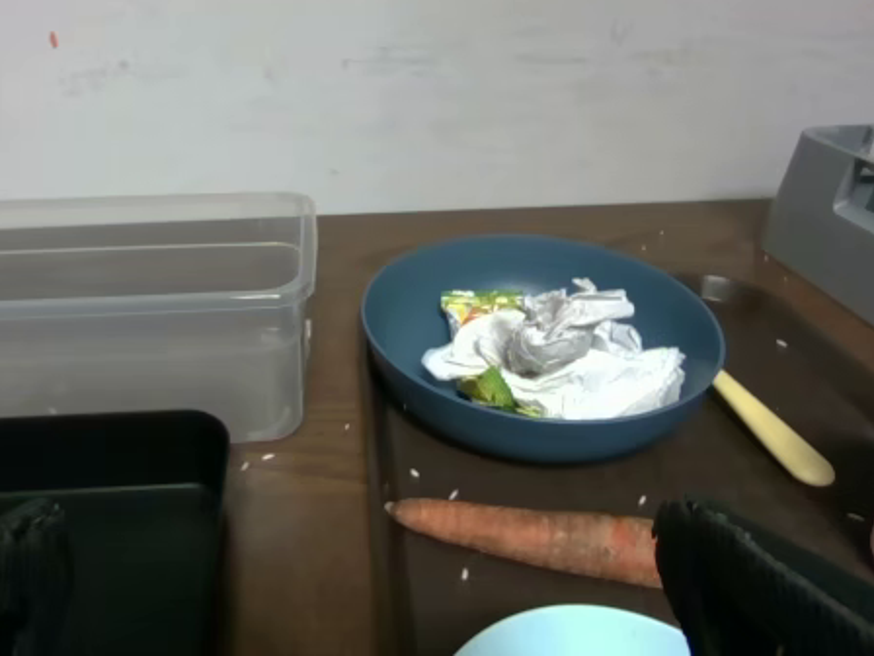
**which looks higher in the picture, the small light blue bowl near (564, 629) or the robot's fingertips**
The robot's fingertips

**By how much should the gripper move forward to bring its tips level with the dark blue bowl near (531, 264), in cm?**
34.2 centimeters

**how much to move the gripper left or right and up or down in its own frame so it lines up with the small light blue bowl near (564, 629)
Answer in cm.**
6.7 centimeters to the right; 11.2 centimeters down

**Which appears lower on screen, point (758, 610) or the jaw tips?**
Point (758, 610)

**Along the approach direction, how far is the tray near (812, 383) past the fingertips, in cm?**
25.3 centimeters

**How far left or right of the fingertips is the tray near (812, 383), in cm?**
27.6 centimeters to the right

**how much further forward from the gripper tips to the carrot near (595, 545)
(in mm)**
118 millimeters

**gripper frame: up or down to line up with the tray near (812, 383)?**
Down

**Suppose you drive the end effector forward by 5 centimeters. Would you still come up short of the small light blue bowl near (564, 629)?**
Yes

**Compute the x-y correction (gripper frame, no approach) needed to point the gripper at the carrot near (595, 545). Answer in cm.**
9.7 centimeters to the right; 13.0 centimeters down

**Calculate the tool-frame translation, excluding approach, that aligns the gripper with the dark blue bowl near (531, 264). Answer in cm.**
12.1 centimeters to the right; 9.8 centimeters down

